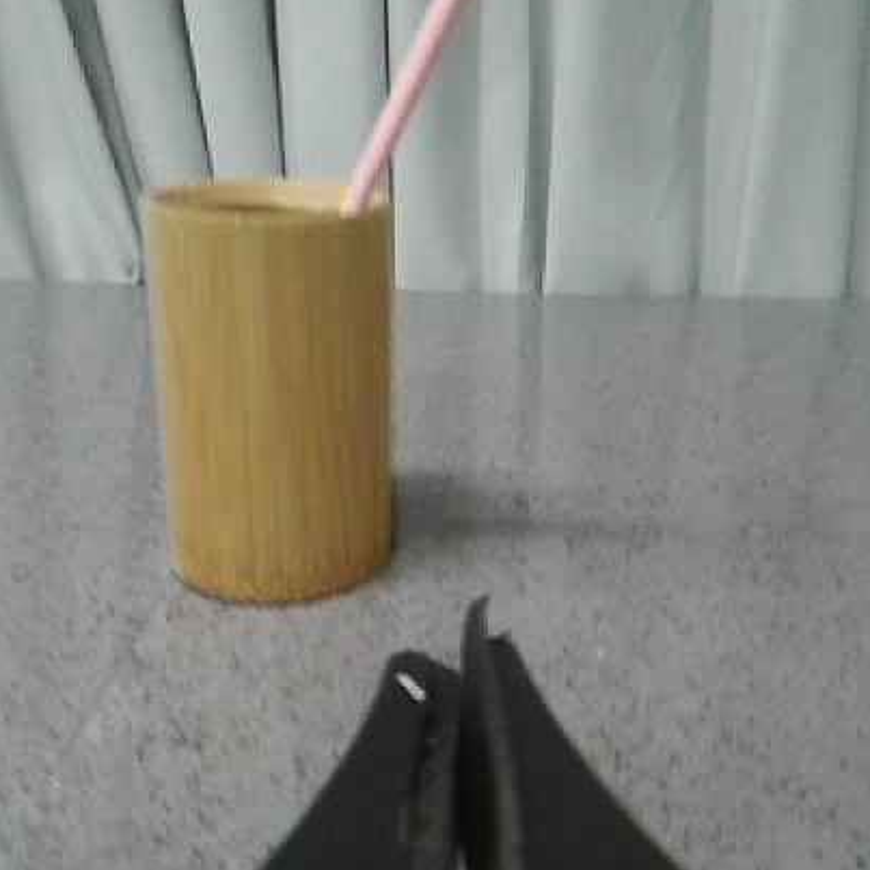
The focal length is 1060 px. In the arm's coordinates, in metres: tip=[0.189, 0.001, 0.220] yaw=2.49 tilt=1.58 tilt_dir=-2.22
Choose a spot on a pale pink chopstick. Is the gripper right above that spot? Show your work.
Pale pink chopstick: pixel (411, 72)
Going straight down, the gripper lands: below the picture
Offset right in the picture ≈ -0.011 m
Offset up in the picture ≈ 0.240 m
Picture right, in the arm's axes = (cos(yaw), sin(yaw)) = (cos(2.49), sin(2.49)) = (-0.795, 0.606)
Picture up, in the arm's axes = (-sin(yaw), cos(yaw)) = (-0.606, -0.795)
Move = offset right · picture right + offset up · picture up = -0.011 · (-0.795, 0.606) + 0.240 · (-0.606, -0.795) = (-0.137, -0.197) m
New position = tip + move = (0.189, 0.001) + (-0.137, -0.197) = (0.052, -0.196) m
Distance to move = √((-0.137)² + (-0.197)²) = 0.240 m
Lined up (within 0.02 m)? 0.240 ≥ 0.02, so no
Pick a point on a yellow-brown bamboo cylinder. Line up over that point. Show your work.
Yellow-brown bamboo cylinder: pixel (273, 385)
Going straight down, the gripper lands: below the picture
Offset right in the picture ≈ -0.057 m
Offset up in the picture ≈ 0.220 m
Picture right, in the arm's axes = (cos(yaw), sin(yaw)) = (cos(2.49), sin(2.49)) = (-0.795, 0.606)
Picture up, in the arm's axes = (-sin(yaw), cos(yaw)) = (-0.606, -0.795)
Move = offset right · picture right + offset up · picture up = -0.057 · (-0.795, 0.606) + 0.220 · (-0.606, -0.795) = (-0.088, -0.209) m
New position = tip + move = (0.189, 0.001) + (-0.088, -0.209) = (0.101, -0.208) m
Distance to move = √((-0.088)² + (-0.209)²) = 0.227 m
Lined up before the move (within 0.02 m)? 0.227 ≥ 0.02, so no
